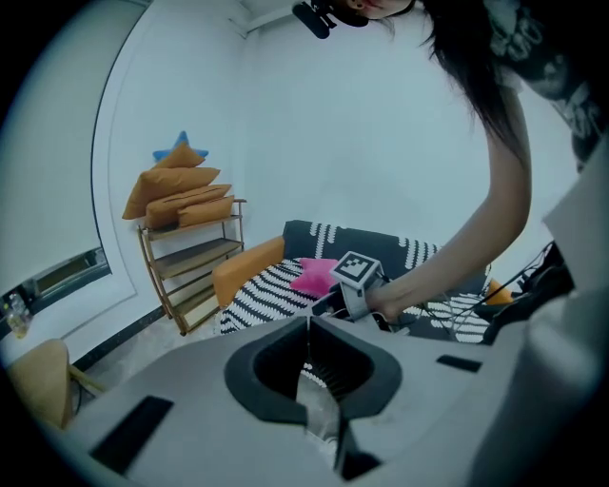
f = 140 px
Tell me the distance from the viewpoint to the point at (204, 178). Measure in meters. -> around 0.728 m
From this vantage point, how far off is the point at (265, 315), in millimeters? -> around 567 mm
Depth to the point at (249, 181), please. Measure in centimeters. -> around 114.6 cm
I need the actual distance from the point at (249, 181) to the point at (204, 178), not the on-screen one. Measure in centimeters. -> around 46.4 cm
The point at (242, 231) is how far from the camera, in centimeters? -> around 111.3 cm
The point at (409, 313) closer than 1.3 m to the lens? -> yep
